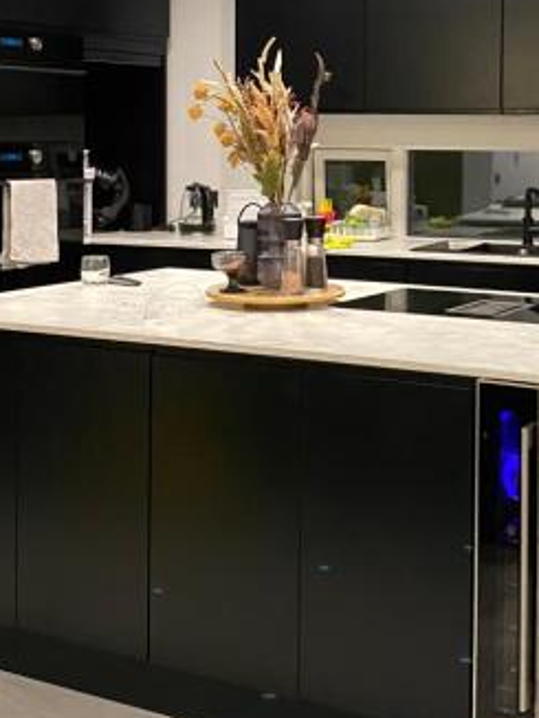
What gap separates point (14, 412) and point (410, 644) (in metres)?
1.22

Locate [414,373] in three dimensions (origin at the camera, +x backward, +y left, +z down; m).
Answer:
(-2.88, -0.32, 0.03)

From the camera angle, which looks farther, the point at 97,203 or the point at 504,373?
the point at 97,203

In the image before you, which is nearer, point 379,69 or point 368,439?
point 368,439

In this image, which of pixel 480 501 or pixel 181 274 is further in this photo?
pixel 181 274

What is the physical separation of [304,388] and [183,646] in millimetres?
712

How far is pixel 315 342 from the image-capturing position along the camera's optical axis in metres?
3.06

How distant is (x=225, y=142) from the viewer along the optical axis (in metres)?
3.65

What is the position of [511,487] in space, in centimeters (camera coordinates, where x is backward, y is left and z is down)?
(-282, -51, 27)

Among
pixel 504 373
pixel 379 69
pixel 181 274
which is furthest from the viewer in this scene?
pixel 379 69

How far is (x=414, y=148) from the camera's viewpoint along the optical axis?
6164 millimetres

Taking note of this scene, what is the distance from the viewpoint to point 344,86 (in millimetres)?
5930

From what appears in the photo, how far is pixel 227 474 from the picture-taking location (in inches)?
125

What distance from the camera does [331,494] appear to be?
9.94ft

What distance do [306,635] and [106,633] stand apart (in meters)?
0.59

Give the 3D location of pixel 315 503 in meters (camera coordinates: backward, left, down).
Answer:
(-3.06, -0.11, 0.32)

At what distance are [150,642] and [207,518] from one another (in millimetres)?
353

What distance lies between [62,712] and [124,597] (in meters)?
0.33

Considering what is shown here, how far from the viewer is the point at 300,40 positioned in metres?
5.99

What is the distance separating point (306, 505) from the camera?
10.1 ft

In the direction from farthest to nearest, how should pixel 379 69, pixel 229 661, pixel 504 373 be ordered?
pixel 379 69 → pixel 229 661 → pixel 504 373

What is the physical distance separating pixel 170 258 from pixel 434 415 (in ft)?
10.8

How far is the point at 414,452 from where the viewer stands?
2897 millimetres
